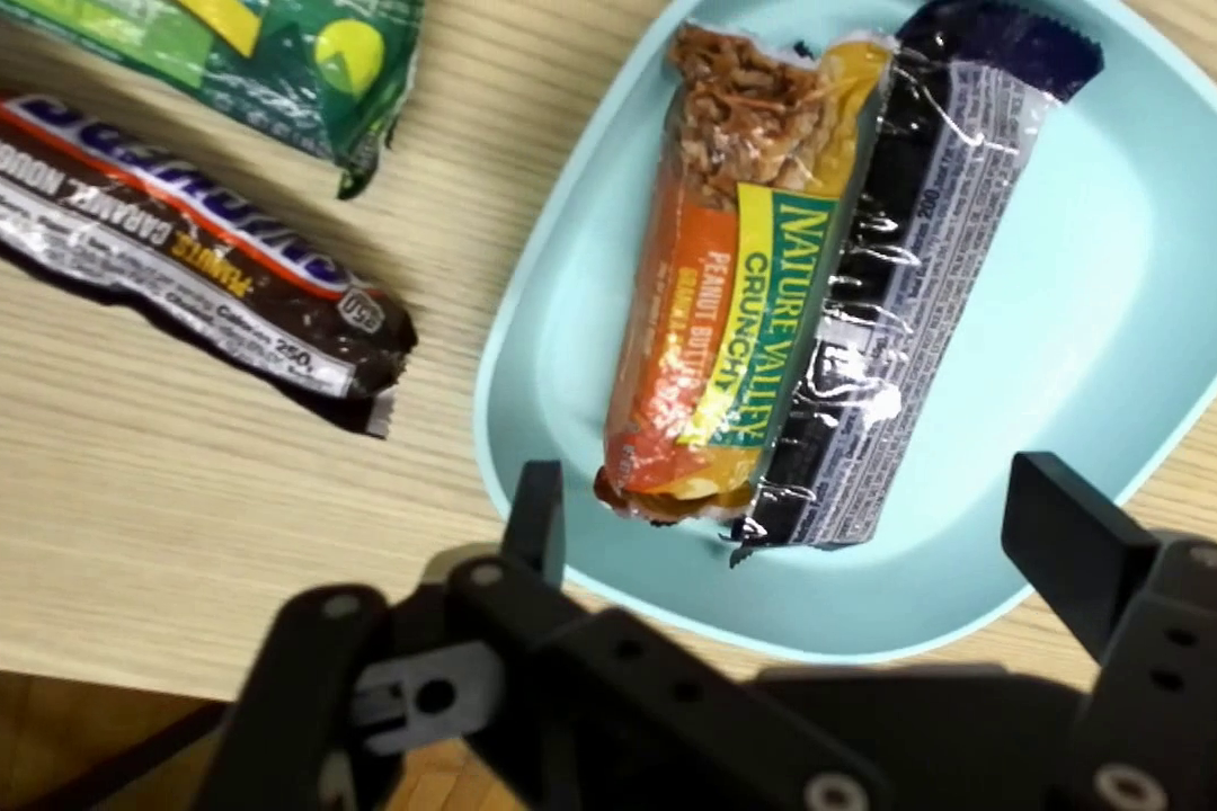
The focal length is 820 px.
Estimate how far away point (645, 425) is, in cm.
20.6
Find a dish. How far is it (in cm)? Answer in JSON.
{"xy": [1119, 259], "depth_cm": 23.3}
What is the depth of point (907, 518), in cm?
27.2
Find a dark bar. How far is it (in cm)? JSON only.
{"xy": [905, 294], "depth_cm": 20.0}
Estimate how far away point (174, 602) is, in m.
0.253
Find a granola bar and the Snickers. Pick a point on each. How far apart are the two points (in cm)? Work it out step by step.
Granola bar: at (742, 304), depth ≈ 19.3 cm
Snickers: at (151, 248), depth ≈ 18.3 cm
Difference in the image plane ≈ 13.3 cm
Depth difference = 19.3 - 18.3 = 1.0 cm
Straight-line distance = √(difference in the image plane² + depth difference²) = √(13.3² + 1.0²) = 13.3 cm
